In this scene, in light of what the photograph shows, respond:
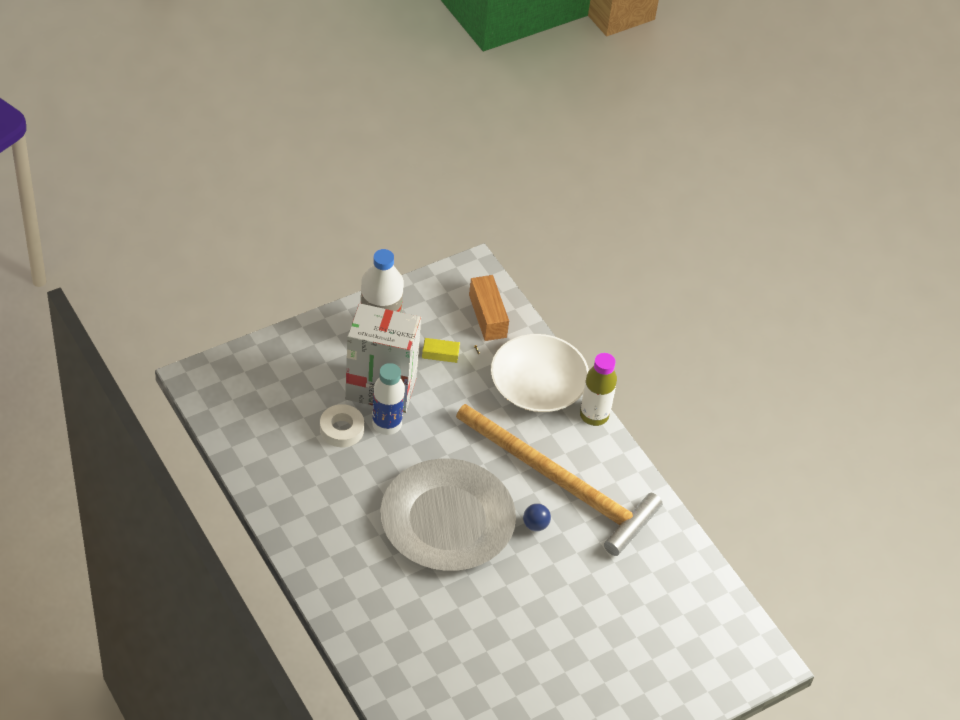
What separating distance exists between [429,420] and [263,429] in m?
0.244

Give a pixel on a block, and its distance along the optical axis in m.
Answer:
(440, 350), 2.952 m

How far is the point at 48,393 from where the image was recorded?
3.892 meters

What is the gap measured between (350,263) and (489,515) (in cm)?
147.4

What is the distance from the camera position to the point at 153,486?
8.285ft

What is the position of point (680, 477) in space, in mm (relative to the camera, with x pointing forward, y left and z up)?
(3880, -397, -233)

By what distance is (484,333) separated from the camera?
9.805ft

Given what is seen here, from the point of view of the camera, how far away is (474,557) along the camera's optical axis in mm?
2733

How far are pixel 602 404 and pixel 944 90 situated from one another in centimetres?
213.0

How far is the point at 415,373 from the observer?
2910 mm

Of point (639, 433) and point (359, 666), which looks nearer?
point (359, 666)

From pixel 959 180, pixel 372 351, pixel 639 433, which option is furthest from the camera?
pixel 959 180

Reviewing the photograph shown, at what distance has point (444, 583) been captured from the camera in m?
2.717

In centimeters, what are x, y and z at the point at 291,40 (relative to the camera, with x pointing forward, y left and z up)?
(459.1, 44.2, 74.9)

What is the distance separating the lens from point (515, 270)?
13.751ft

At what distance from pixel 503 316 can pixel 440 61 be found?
5.687ft

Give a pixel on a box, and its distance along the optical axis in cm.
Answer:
(380,348), 279.4 cm

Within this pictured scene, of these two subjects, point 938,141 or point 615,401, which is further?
point 938,141

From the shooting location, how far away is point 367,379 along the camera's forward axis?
9.369 feet
